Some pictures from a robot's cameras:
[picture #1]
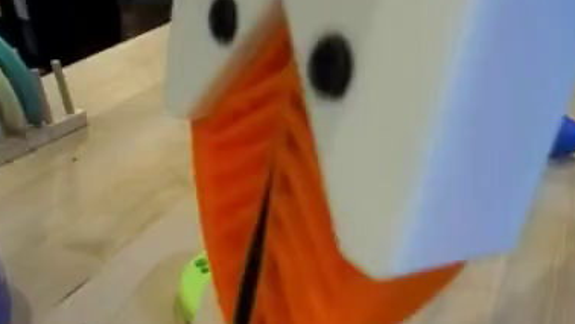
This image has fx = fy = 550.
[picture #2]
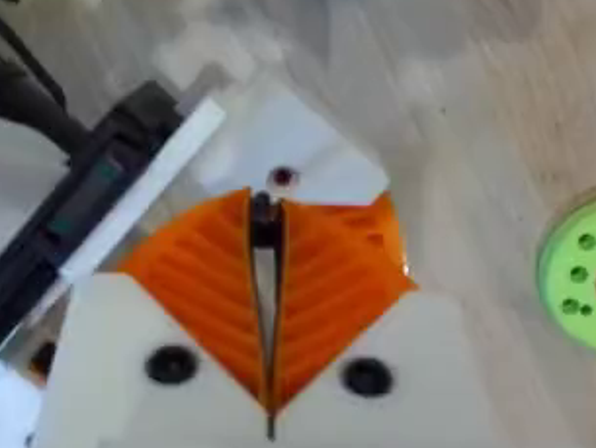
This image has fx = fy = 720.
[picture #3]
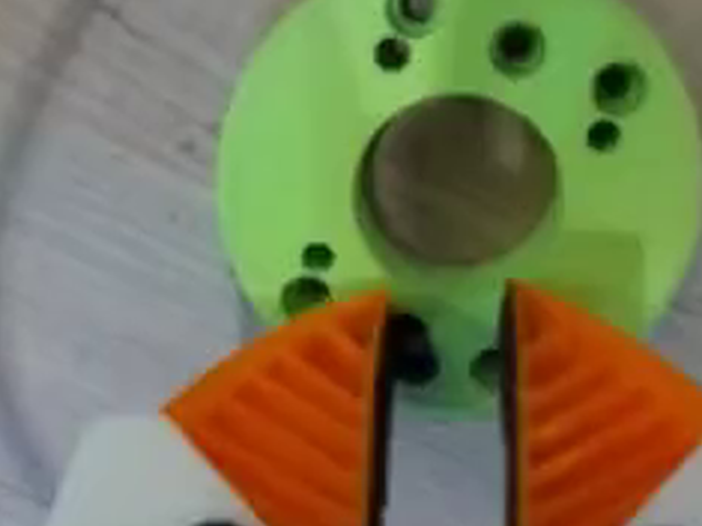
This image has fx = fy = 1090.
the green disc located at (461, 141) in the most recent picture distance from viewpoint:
8.3 inches
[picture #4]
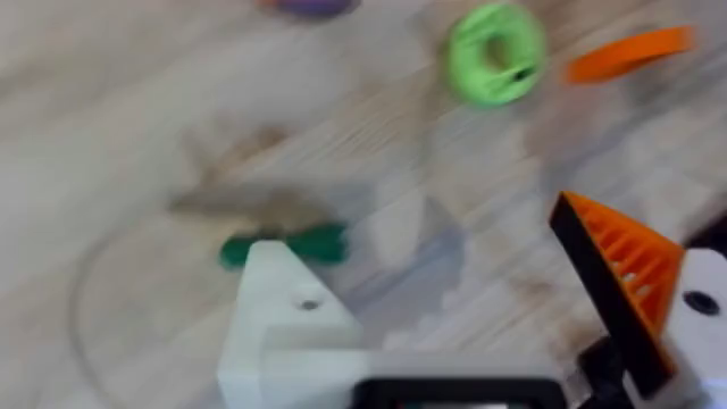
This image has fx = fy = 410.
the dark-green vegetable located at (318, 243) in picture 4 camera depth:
13.6 inches
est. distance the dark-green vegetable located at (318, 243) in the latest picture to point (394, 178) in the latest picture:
3.7 inches
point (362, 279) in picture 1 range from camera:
4.3 inches
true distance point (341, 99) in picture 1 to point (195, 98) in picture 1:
2.5 inches
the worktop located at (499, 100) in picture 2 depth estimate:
15.5 inches
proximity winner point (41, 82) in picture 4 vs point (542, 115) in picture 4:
Point (41, 82) in picture 4
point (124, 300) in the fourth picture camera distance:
12.5 inches
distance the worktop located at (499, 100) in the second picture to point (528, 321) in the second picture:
5.2 inches
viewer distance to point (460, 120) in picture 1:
3.4 inches
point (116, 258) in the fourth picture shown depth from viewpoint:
12.6 inches
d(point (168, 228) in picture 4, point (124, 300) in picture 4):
2.5 inches
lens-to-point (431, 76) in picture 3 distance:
7.5 inches
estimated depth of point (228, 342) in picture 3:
9.0 inches
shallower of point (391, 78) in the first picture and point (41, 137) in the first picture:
Point (391, 78) in the first picture
